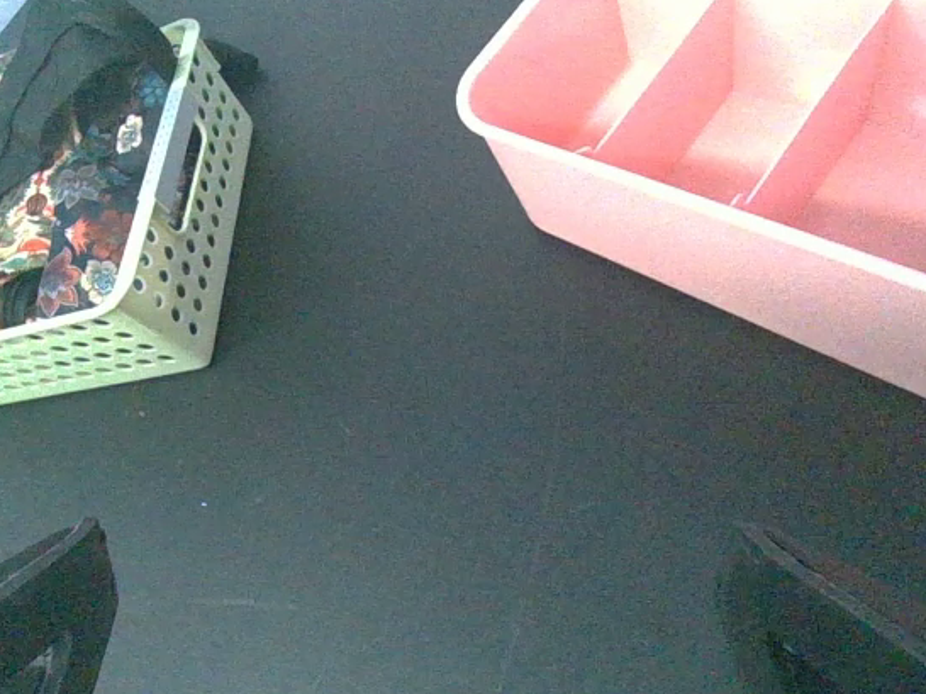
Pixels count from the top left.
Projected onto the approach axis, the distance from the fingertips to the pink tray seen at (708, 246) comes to 15.3 cm.
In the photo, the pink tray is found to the right of the gripper.
